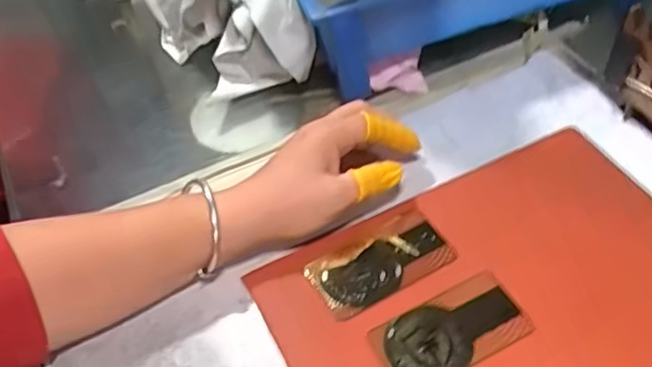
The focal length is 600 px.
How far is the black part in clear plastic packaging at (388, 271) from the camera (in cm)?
37.7
